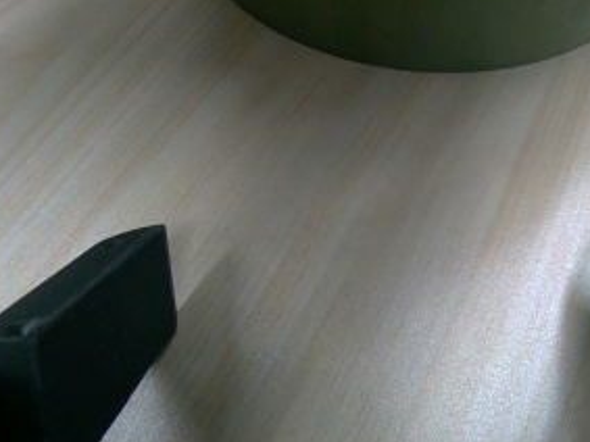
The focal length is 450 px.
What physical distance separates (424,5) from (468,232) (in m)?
0.06

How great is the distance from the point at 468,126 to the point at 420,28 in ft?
0.09

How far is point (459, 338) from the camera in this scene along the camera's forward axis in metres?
0.10

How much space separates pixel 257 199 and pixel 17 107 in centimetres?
7.5

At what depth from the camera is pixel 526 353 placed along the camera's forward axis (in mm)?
92

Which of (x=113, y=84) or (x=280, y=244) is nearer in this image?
(x=280, y=244)

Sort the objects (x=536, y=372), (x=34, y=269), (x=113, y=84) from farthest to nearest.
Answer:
1. (x=113, y=84)
2. (x=34, y=269)
3. (x=536, y=372)

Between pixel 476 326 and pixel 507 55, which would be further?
pixel 507 55

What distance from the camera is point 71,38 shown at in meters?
0.14

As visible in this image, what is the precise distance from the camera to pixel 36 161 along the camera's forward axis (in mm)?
127

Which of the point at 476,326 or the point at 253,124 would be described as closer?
the point at 476,326

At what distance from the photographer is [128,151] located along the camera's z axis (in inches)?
4.92

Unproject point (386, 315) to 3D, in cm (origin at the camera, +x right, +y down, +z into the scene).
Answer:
(2.0, 2.1, 9.9)

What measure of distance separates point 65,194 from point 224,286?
0.160 ft

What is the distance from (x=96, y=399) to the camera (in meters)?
0.07

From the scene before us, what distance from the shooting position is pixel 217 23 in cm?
14.3

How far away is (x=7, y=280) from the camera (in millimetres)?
113

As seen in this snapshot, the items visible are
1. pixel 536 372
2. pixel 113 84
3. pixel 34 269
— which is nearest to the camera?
pixel 536 372

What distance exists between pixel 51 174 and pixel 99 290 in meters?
0.07

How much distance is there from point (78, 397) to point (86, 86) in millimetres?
99

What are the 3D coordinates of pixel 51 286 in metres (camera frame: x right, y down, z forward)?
(-0.034, 0.009, 0.069)

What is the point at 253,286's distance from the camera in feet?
0.35

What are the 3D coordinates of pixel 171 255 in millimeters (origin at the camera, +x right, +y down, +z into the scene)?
(-28, 8, 111)
